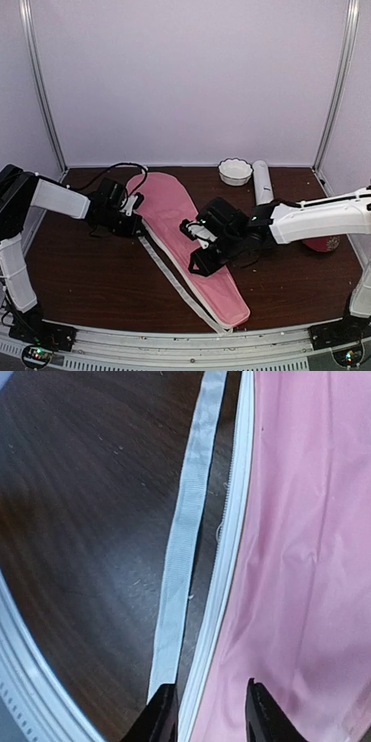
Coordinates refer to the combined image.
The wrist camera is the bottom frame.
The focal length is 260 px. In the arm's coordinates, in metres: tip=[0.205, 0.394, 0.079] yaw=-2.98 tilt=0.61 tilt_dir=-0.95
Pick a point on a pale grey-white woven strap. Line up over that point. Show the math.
Pale grey-white woven strap: at (188, 517)
Going straight down, the gripper lands at: (242, 654)
Gap right in the picture ≈ -0.033 m
Gap up in the picture ≈ 0.088 m
Picture right, in the arm's axes = (cos(yaw), sin(yaw)) = (cos(-2.98), sin(-2.98)) = (-0.987, -0.161)
Picture up, in the arm's axes = (-sin(yaw), cos(yaw)) = (0.161, -0.987)
Move = gap right × picture right + gap up × picture up = -0.033 × (-0.987, -0.161) + 0.088 × (0.161, -0.987) = (0.047, -0.082) m
New position = tip + move = (0.205, 0.394) + (0.047, -0.082) = (0.252, 0.312) m
Distance to move = √(0.047² + (-0.082)²) = 0.095 m
Lined up already (within 0.02 m)? 0.095 ≥ 0.02, so no
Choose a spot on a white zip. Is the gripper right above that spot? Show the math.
White zip: at (227, 549)
Going straight down, the gripper lands at: (242, 654)
Gap right in the picture ≈ -0.007 m
Gap up in the picture ≈ 0.066 m
Picture right, in the arm's axes = (cos(yaw), sin(yaw)) = (cos(-2.98), sin(-2.98)) = (-0.987, -0.161)
Picture up, in the arm's axes = (-sin(yaw), cos(yaw)) = (0.161, -0.987)
Move = gap right × picture right + gap up × picture up = -0.007 × (-0.987, -0.161) + 0.066 × (0.161, -0.987) = (0.018, -0.064) m
New position = tip + move = (0.205, 0.394) + (0.018, -0.064) = (0.223, 0.330) m
Distance to move = √(0.018² + (-0.064)²) = 0.066 m
Lined up (within 0.02 m)? 0.066 ≥ 0.02, so no
